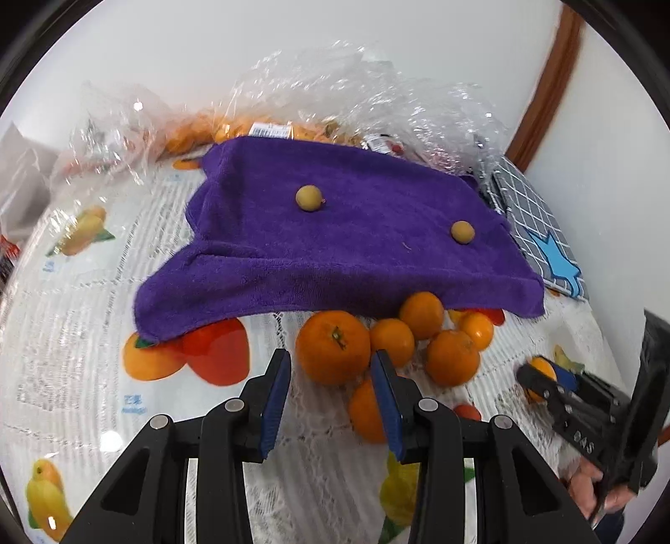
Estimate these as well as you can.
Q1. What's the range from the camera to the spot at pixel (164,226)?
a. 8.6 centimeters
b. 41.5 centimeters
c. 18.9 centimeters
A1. c

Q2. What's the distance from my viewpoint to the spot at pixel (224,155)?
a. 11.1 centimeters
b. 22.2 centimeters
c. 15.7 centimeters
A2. b

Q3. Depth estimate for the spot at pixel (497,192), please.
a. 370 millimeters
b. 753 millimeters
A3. a

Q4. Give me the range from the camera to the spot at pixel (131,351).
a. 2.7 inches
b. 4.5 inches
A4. b

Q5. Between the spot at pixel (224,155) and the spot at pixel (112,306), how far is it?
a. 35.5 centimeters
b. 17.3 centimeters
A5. b

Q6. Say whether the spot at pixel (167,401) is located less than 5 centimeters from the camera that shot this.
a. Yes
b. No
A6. b

